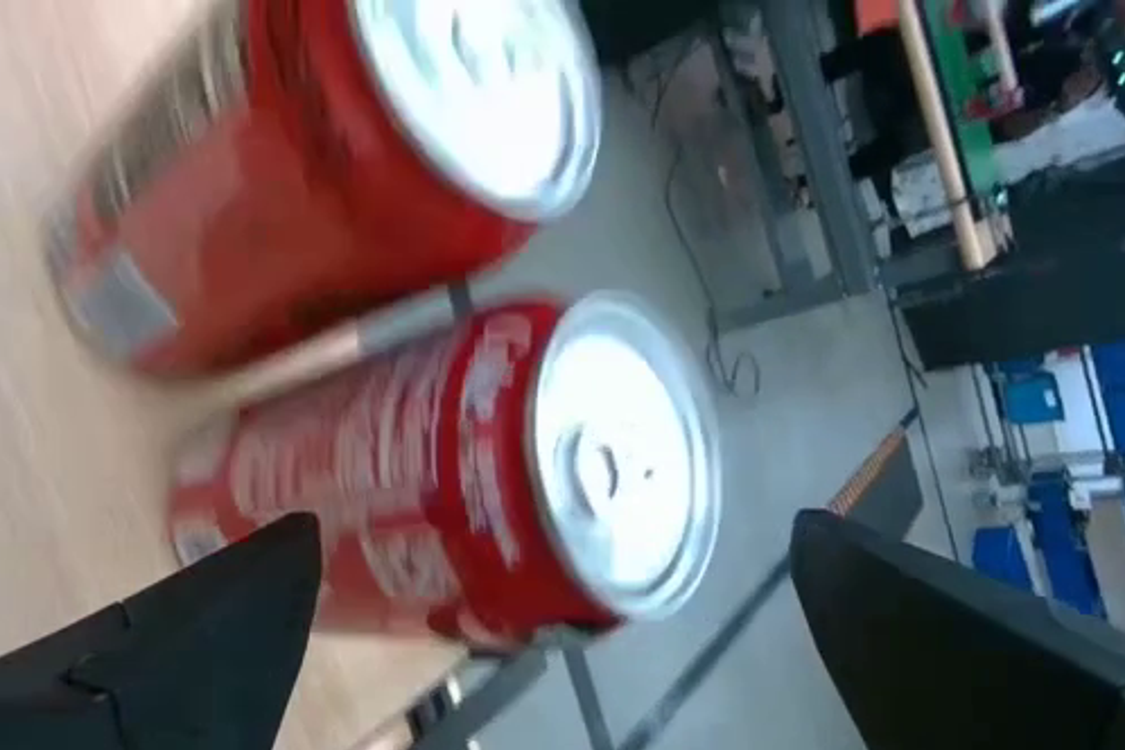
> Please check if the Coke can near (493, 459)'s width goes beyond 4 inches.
No
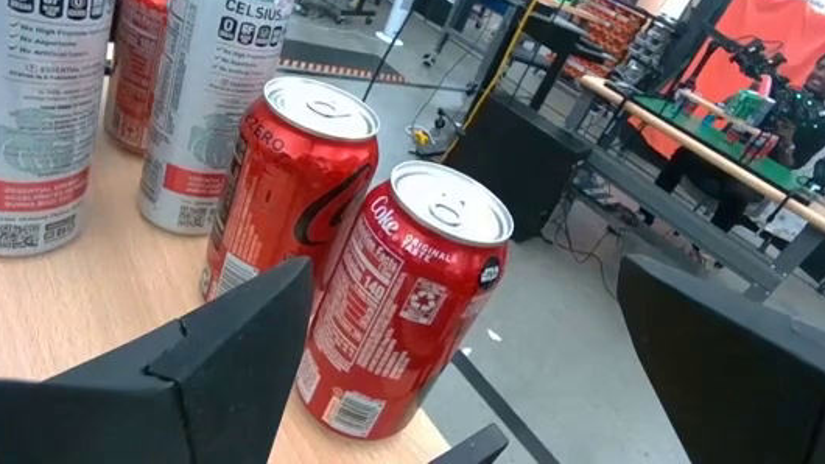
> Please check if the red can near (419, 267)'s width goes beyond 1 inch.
Yes
